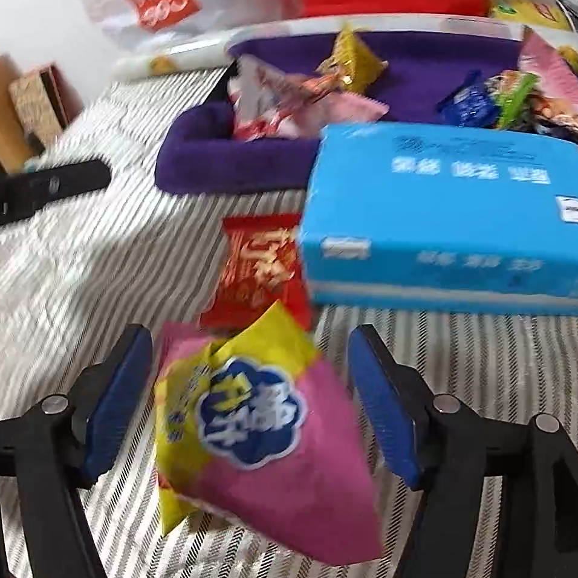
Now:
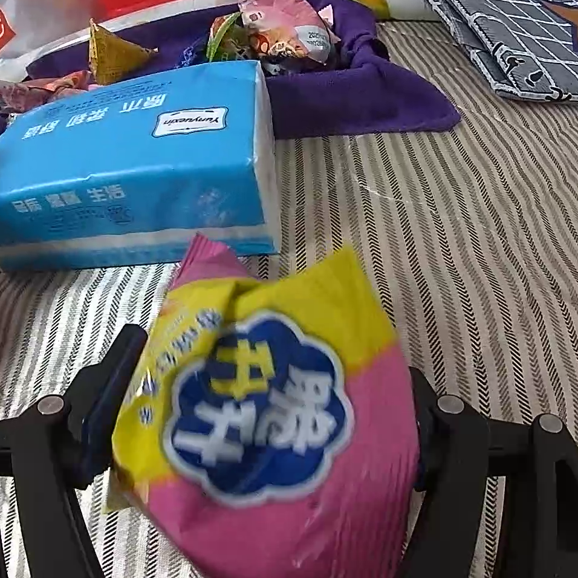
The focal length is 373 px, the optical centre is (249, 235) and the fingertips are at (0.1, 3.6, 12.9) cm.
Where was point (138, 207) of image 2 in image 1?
[533, 277]
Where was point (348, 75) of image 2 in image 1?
out of view
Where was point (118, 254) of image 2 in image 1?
[480, 305]
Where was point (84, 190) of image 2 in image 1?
[512, 258]
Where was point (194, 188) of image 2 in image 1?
out of view
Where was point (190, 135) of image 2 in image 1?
out of view
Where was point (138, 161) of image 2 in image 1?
[555, 244]
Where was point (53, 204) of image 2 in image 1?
[468, 262]
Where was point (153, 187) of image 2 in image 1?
[562, 268]
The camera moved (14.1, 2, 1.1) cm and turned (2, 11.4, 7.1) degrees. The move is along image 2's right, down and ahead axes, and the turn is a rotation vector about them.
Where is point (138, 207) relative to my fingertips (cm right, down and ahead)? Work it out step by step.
Same point in image 1: (533, 277)
Lens distortion: too large to triangulate
Depth by eye ≈ 13.5 cm
Right of the camera ≈ -4.2 cm
Down from the camera ≈ -1.1 cm
Offset = (right, down, depth) − fingertips = (-4.2, -1.1, 13.5) − (0.1, 3.6, 12.9) = (-4.3, -4.7, 0.6) cm
Between the fingers? no
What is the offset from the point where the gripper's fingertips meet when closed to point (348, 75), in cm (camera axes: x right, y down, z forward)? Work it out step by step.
Same point in image 1: out of view, so can't triangulate
Depth by eye ≈ 18.2 cm
Right of the camera ≈ 5.3 cm
Down from the camera ≈ -8.6 cm
Offset = (right, down, depth) − fingertips = (5.3, -8.6, 18.2) − (0.1, 3.6, 12.9) = (5.2, -12.2, 5.3) cm
Between the fingers? no
